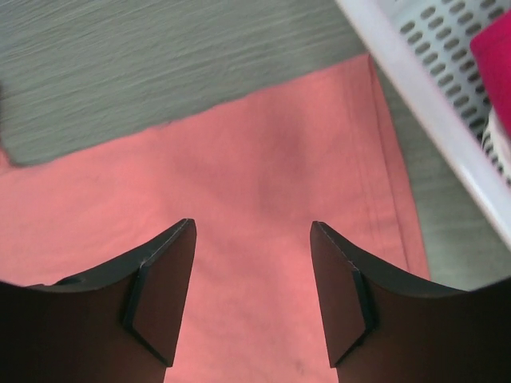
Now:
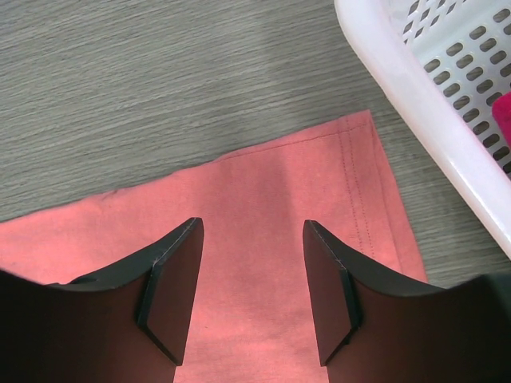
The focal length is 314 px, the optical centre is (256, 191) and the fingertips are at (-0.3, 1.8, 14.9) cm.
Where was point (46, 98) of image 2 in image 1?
[120, 51]
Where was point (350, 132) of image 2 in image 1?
[353, 74]
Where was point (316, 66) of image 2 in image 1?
[328, 19]
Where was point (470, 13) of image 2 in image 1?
out of view
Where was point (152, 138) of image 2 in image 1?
[200, 80]
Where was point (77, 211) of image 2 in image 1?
[143, 137]
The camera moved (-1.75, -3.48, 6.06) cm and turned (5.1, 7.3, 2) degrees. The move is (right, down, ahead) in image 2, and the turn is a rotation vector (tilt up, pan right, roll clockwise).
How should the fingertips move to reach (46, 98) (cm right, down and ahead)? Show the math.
Match in image 1: (120, 51)
Lens distortion: small
With the camera's turn undone = (120, 51) rotated by (-5.1, -7.3, -2) degrees = (71, 81)
Disparity in x = 71 − 46 = 25 px
Pixels from centre = 71 − 256 = -185 px
Depth = (focal length × move right − pixels from centre × move ahead) ÷ disparity = (314 × (-1.75) − (-185) × 6.06) ÷ 25 = (-549.5 − (-1121.1)) ÷ 25 = 571.6 ÷ 25 = 22.9 cm
Right of the camera ≈ -15.6 cm
Down from the camera ≈ -6.8 cm
From the fingertips = (right, down, depth) − fingertips = (-15.6, -6.8, 22.9) − (-0.3, 1.8, 14.9) = (-15.3, -8.6, 8.0) cm
Between the fingers? no
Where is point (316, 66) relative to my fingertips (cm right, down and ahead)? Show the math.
Match in image 1: (328, 19)
Lens distortion: small
With the camera's turn undone = (328, 19) rotated by (-5.1, -7.3, -2) degrees = (280, 55)
Disparity in x = 280 − 316 = -36 px
Pixels from centre = 280 − 256 = 24 px
Depth = (focal length × move right − pixels from centre × move ahead) ÷ disparity = (314 × (-1.75) − 24 × 6.06) ÷ (-36) = (-549.5 − 145.44) ÷ (-36) = -694.94 ÷ (-36) = 19.3 cm
Right of the camera = (x − centre x) × depth ÷ focal length = (316 − 256) × 19.3 ÷ 314 = 3.7 cm
Down from the camera = (y − centre y) × depth ÷ focal length = (66 − 191) × 19.3 ÷ 314 = -7.7 cm
From the fingertips = (right, down, depth) − fingertips = (3.7, -7.7, 19.3) − (-0.3, 1.8, 14.9) = (4.0, -9.5, 4.4) cm
Between the fingers? no
